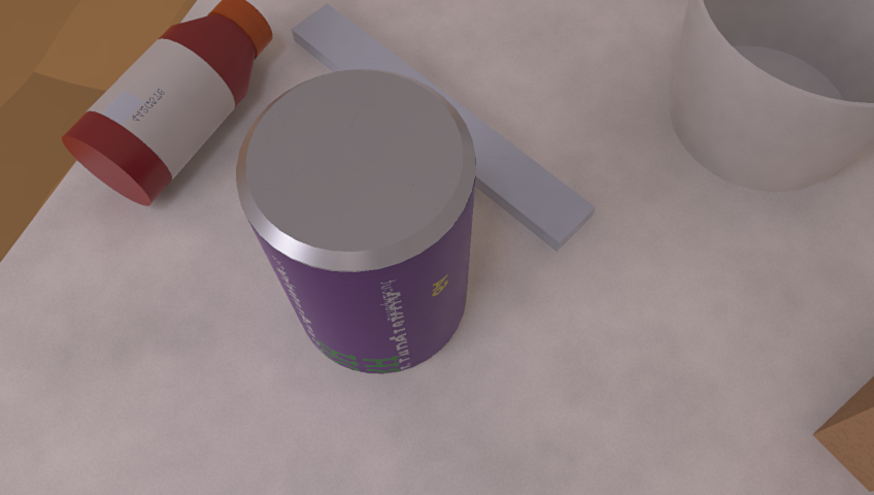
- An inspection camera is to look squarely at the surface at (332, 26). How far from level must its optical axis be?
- 90 degrees
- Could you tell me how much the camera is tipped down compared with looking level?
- 63 degrees
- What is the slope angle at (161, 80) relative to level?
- 16 degrees
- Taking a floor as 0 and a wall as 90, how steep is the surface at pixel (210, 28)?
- 28 degrees
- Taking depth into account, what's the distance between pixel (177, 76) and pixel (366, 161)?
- 15 centimeters
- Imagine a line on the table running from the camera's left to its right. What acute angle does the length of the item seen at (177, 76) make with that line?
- 60 degrees
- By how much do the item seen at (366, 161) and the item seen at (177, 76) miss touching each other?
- 7 centimeters
